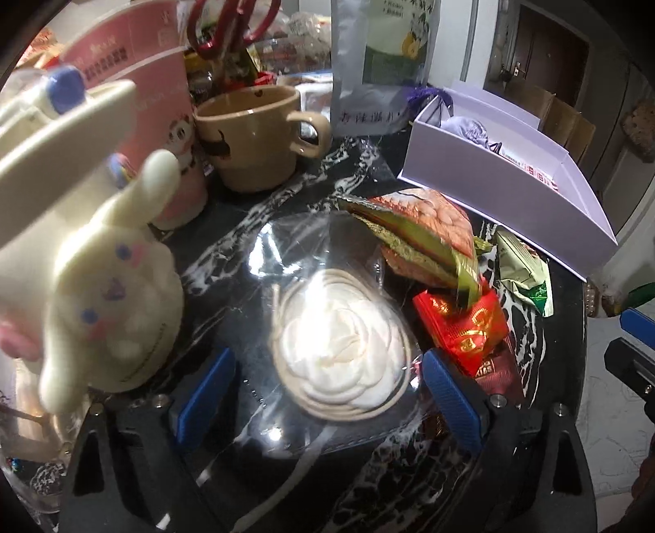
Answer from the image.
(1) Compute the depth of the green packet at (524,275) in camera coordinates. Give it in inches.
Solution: 5.2
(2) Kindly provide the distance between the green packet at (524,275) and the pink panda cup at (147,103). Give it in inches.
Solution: 10.1
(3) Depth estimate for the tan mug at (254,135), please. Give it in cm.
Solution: 14.6
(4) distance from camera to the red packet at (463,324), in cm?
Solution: 10.0
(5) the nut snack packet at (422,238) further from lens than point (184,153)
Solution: No
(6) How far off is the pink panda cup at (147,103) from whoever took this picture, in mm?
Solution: 88
